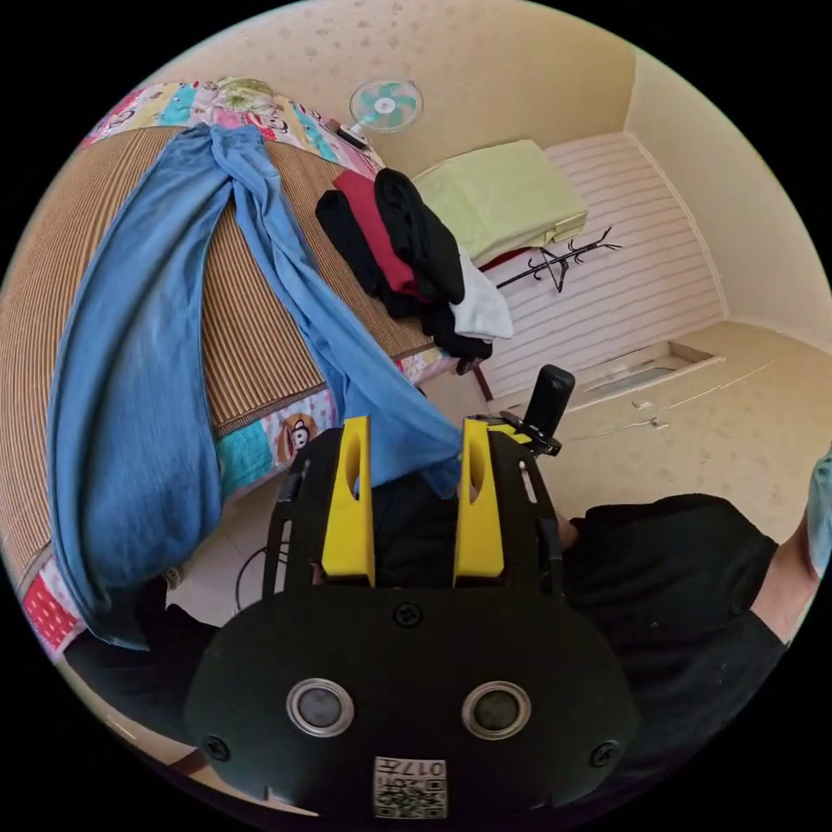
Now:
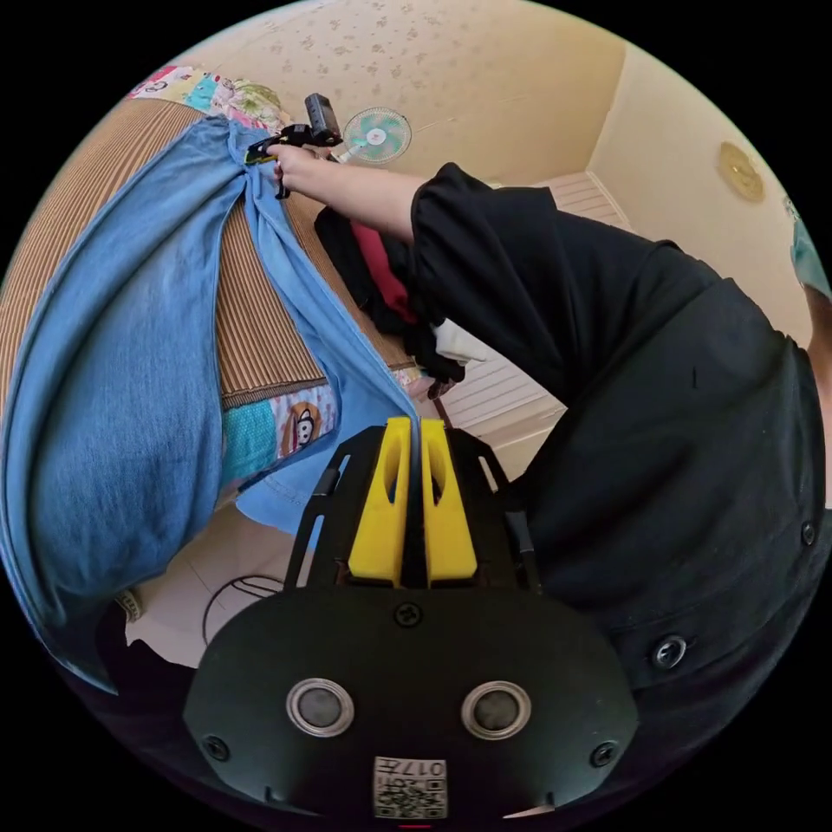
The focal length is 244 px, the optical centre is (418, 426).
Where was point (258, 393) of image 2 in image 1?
[249, 417]
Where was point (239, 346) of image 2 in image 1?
[228, 372]
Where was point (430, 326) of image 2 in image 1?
[449, 304]
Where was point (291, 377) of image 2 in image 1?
[282, 392]
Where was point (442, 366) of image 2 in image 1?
[464, 345]
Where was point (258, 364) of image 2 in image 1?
[249, 386]
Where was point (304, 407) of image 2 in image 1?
[297, 418]
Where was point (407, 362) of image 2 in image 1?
[424, 345]
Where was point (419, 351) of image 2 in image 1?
[437, 332]
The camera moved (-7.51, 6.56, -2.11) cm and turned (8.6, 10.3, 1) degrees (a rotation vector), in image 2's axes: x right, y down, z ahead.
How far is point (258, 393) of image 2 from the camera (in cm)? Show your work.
Same point in image 1: (249, 417)
Lens distortion: too large to triangulate
Estimated depth ≈ 24.3 cm
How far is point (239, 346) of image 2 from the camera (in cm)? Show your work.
Same point in image 1: (228, 372)
Lens distortion: too large to triangulate
Estimated depth ≈ 23.4 cm
